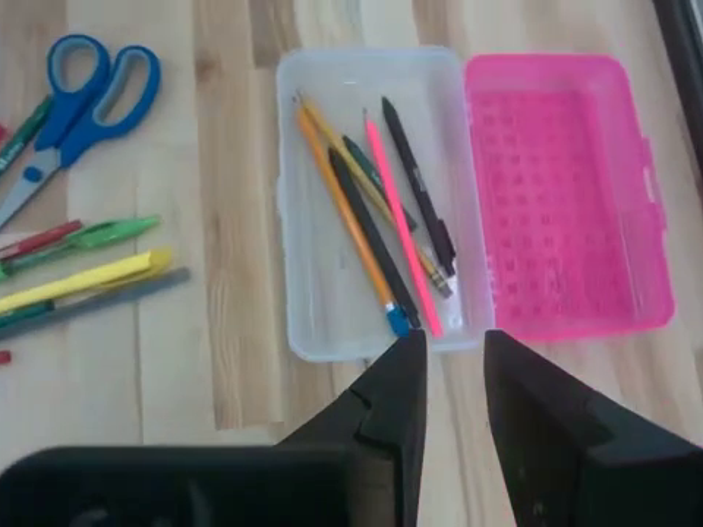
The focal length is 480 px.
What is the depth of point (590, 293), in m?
0.360
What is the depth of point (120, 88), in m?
0.339
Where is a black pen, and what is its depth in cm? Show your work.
Location: (443, 246)
Edge pixels: (387, 98), (453, 274)
Size in pixels = √((453 - 387)² + (274 - 98)²) = 188 px
Physical size ≈ 14.5 cm
Distance = focal length × physical size / size in pixels = 480 × 14.5 / 188 = 37.0 cm
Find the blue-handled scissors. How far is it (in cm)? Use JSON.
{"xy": [75, 129], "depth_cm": 32.6}
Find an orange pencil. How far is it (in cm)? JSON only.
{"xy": [394, 312], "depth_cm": 32.5}
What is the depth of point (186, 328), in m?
0.316
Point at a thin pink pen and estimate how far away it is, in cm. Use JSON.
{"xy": [429, 312], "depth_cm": 33.1}
